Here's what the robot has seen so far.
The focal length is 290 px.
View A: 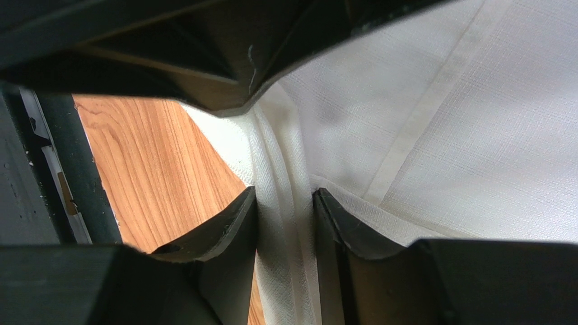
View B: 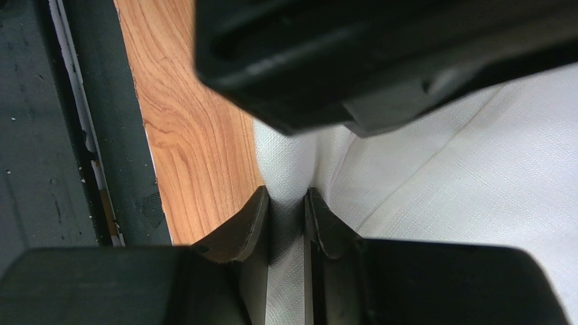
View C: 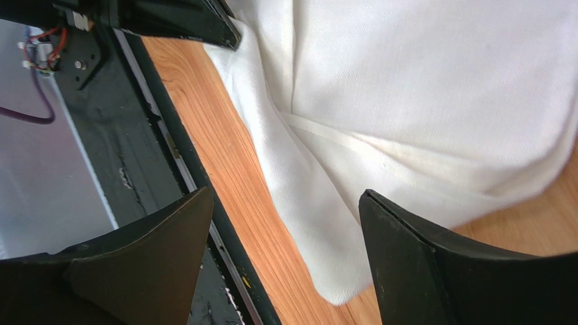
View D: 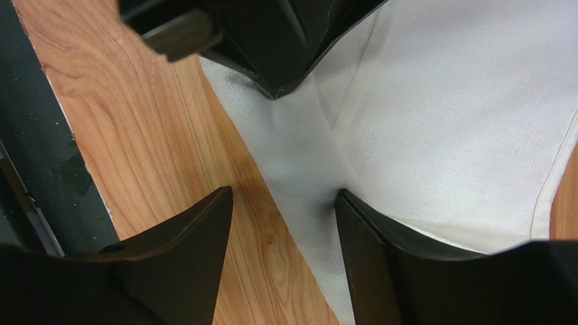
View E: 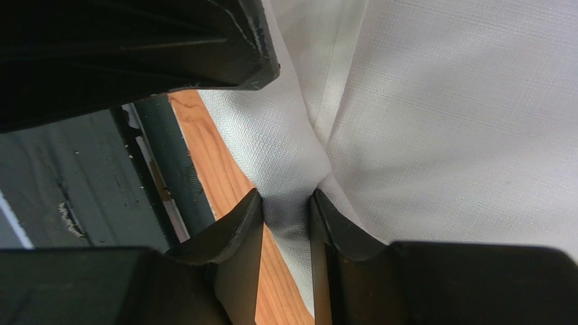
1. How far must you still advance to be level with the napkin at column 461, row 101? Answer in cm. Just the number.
1.9
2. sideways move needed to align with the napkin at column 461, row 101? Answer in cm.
right by 7.8
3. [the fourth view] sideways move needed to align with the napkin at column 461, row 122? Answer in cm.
right by 10.6
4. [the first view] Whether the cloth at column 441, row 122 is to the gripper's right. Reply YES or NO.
YES
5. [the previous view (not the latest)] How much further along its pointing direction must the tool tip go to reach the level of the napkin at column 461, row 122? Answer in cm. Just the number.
4.7
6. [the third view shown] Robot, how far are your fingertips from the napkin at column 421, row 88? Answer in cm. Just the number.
11.1
